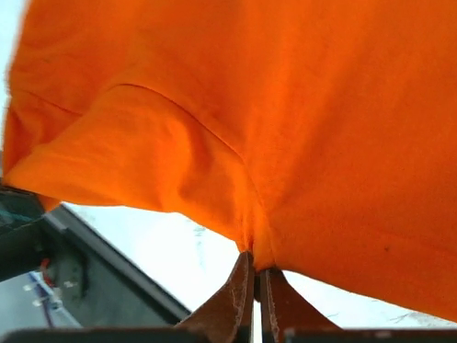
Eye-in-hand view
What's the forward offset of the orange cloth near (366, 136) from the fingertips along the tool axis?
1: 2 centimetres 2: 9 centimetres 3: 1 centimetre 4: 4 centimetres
4: 4 centimetres
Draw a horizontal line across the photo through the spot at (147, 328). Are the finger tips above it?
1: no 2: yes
2: yes
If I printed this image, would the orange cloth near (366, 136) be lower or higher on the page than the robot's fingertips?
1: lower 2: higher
2: higher
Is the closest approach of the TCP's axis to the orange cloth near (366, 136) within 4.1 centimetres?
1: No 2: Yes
1: No
